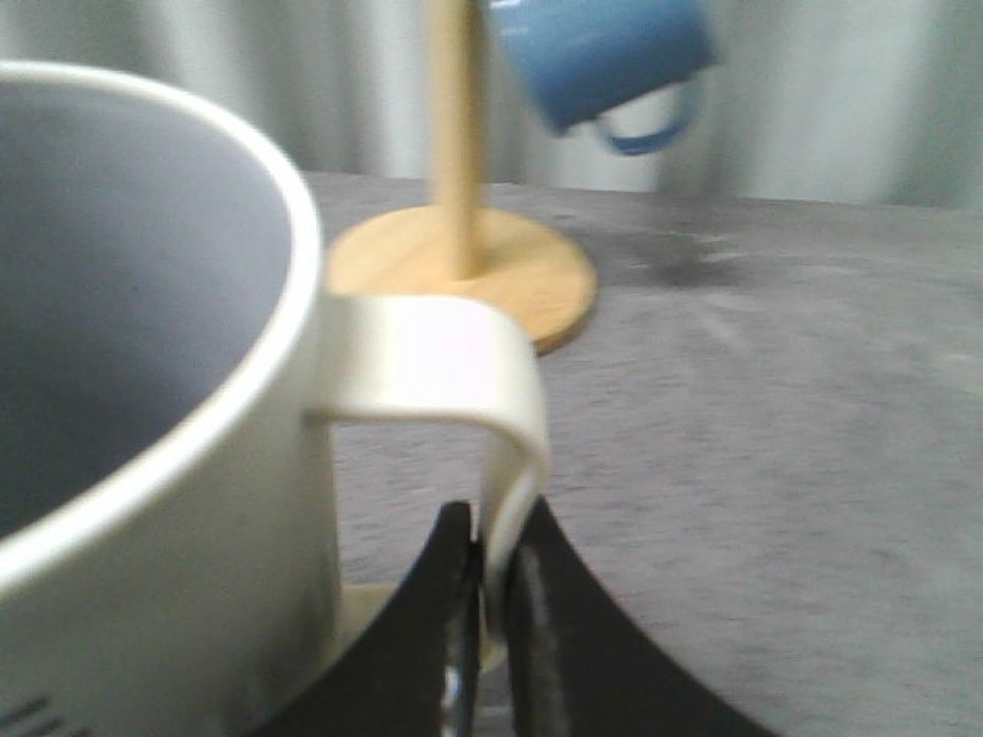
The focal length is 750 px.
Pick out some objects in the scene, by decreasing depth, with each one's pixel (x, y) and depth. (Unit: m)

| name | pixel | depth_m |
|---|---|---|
| wooden mug holder | [522, 267] | 0.369 |
| blue mug | [579, 60] | 0.266 |

